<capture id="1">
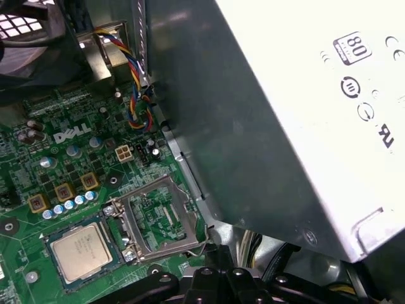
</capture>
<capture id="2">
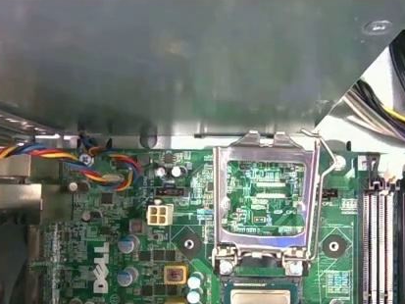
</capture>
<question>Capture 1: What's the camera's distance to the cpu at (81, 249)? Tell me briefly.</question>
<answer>17.3 cm or so.</answer>
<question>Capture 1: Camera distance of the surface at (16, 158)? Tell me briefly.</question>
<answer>The surface at (16, 158) sits about 18.0 cm away.</answer>
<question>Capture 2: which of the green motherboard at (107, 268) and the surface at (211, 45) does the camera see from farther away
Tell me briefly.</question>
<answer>The green motherboard at (107, 268).</answer>
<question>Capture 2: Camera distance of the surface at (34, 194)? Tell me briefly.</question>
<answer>Around 18.4 cm.</answer>
